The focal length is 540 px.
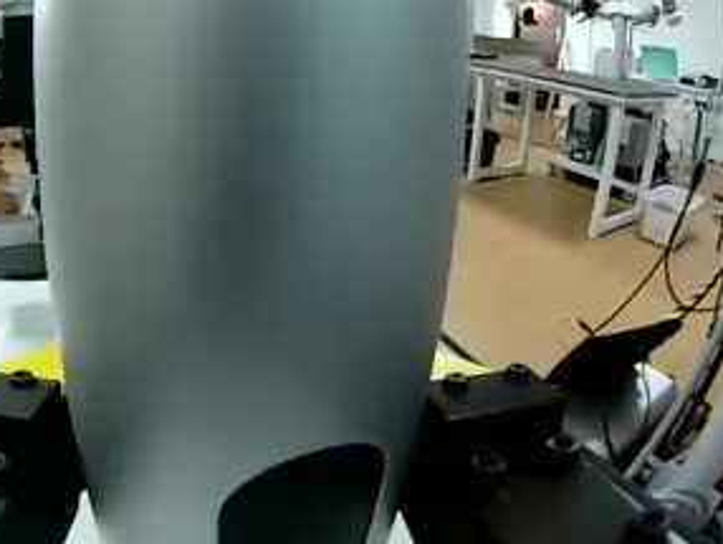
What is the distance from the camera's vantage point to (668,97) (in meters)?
2.649

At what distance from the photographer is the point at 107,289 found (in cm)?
6.0

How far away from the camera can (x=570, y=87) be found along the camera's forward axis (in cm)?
257.2

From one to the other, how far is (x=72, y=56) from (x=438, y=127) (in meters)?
0.045

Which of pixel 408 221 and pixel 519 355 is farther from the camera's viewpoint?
pixel 519 355

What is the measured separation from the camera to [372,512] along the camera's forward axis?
0.084 metres

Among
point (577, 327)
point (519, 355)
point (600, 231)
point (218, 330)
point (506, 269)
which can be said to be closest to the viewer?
point (218, 330)

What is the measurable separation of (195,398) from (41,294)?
0.415 m

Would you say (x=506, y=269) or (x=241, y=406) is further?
(x=506, y=269)

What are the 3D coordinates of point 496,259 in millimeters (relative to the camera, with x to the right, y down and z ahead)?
(617, -37, 2395)

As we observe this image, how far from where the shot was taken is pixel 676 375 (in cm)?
160.9

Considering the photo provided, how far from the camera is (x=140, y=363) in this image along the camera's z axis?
0.063m

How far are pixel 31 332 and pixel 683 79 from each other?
4467mm

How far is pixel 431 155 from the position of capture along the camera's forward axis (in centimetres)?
6.5

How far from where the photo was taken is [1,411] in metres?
0.067

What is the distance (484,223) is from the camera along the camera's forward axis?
277.2cm

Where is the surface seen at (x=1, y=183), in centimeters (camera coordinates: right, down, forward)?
(-152.9, -31.8, 189.2)

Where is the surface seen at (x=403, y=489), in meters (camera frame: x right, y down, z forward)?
(0.009, 0.040, 0.092)

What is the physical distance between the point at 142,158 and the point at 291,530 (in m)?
0.059

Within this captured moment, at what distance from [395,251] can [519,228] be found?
2793 mm

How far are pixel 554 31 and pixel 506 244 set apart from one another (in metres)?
4.207

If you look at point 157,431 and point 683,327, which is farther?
point 683,327

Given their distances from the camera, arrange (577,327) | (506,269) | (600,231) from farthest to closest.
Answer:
(600,231) → (506,269) → (577,327)
